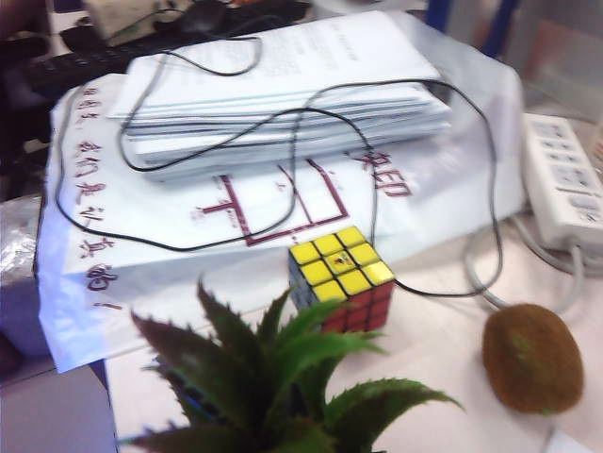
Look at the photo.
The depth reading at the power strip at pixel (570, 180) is 0.39 meters.
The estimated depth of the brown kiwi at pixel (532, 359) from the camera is 0.26 meters.
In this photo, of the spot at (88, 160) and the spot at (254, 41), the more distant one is the spot at (254, 41).
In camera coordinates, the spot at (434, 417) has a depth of 0.28 meters.
